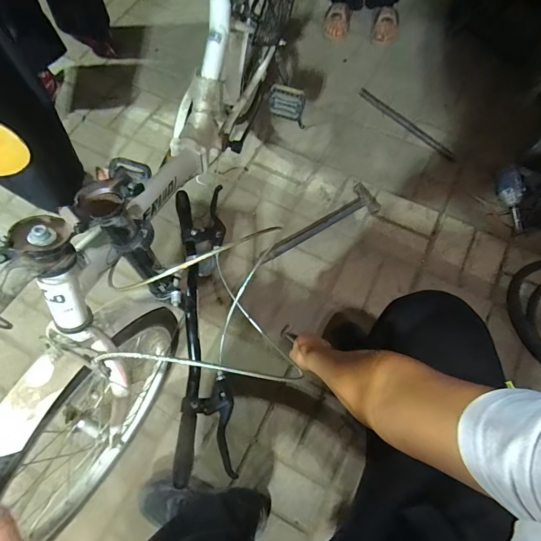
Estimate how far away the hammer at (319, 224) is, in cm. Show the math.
Edge pixels: (261, 263), (365, 187)
True size across the view ≈ 36.8 cm
Size in the image = √((365 − 261)² + (263 − 187)²) = 129 px
Focal length ≈ 350 px
Distance from the camera = focal length × true size ÷ size in the image = 350 × 36.8 ÷ 129 = 99.8 cm
